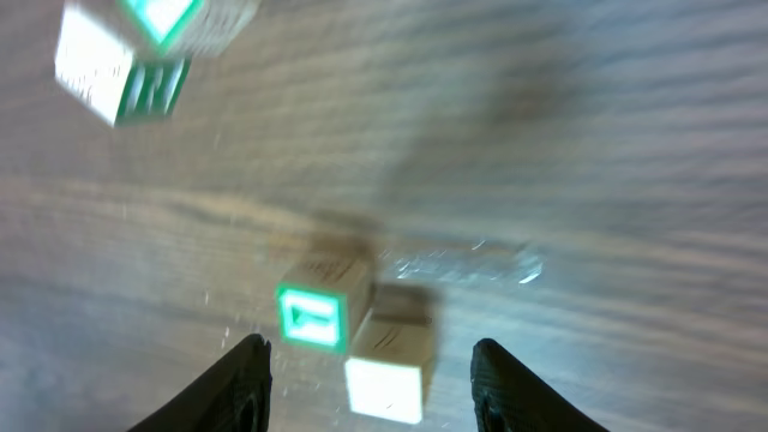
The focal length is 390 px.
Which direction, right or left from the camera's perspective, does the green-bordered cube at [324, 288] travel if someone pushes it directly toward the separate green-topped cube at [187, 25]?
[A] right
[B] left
[B] left
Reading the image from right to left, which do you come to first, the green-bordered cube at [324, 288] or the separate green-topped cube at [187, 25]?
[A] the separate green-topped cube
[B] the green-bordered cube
[B] the green-bordered cube
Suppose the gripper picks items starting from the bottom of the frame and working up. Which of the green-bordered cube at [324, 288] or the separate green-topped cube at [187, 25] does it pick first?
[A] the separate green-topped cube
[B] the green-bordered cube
[B] the green-bordered cube
